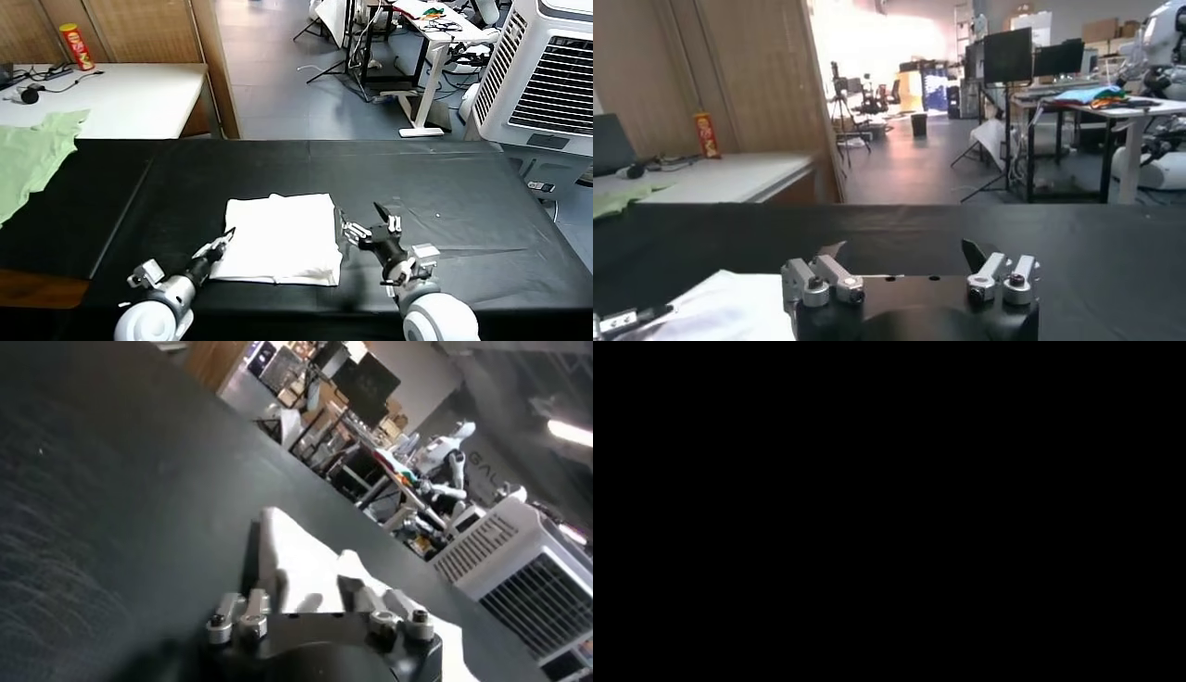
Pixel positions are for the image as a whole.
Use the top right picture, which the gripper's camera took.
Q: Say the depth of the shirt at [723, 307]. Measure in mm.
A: Approximately 410 mm.
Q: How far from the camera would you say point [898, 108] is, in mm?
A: Its depth is about 6490 mm.
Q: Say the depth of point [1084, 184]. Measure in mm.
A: I'd say 2548 mm.
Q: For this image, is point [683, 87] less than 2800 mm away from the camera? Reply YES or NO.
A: YES
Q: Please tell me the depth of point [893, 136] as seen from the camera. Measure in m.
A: Roughly 5.44 m.
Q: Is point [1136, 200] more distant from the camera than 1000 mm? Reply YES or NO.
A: YES
